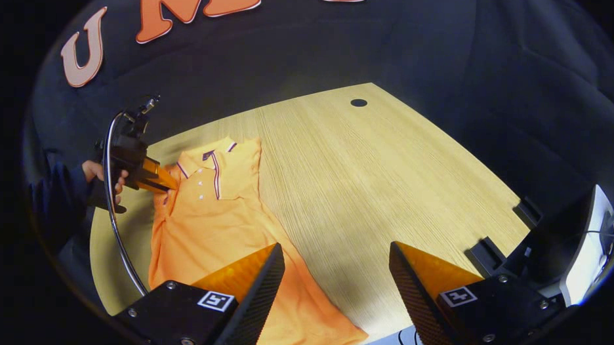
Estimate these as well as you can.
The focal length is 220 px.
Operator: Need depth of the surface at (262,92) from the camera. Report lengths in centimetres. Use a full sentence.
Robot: From the viewpoint of this photo, the surface at (262,92) is 62.5 centimeters away.
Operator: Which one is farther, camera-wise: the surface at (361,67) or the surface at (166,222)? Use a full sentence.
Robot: Of the surface at (361,67) and the surface at (166,222), the one farther from the camera is the surface at (361,67).
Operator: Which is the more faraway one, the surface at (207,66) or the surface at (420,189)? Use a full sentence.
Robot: Seen from the camera, of the surface at (207,66) and the surface at (420,189) the further one is the surface at (207,66).
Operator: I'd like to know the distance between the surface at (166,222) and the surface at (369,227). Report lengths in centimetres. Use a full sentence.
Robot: The straight-line distance between the surface at (166,222) and the surface at (369,227) is 38.8 centimeters.
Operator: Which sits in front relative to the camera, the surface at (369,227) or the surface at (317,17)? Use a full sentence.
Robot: Of the surface at (369,227) and the surface at (317,17), the shallower in depth is the surface at (369,227).
